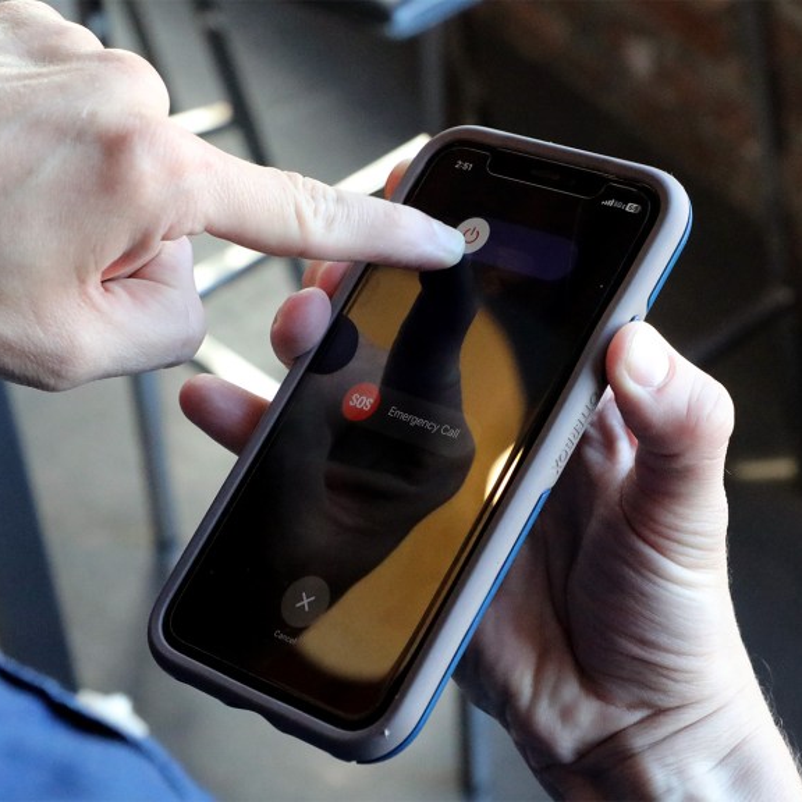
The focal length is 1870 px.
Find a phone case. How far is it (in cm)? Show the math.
Location: (511, 507)
Edges: (293, 734), (652, 169)
Size in pixels = √((652 − 293)² + (734 − 169)²) = 669 px
Real size ≈ 14.2 cm
Distance from the camera = focal length × real size ÷ size in pixels = 1870 × 14.2 ÷ 669 = 39.7 cm
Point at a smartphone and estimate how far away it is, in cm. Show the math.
Location: (418, 444)
Edges: (252, 709), (603, 158)
Size in pixels = √((603 − 252)² + (709 − 158)²) = 653 px
Real size ≈ 14.4 cm
Distance from the camera = focal length × real size ÷ size in pixels = 1870 × 14.4 ÷ 653 = 41.2 cm
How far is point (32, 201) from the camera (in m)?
0.365
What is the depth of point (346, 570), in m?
0.407
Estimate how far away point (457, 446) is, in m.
0.408
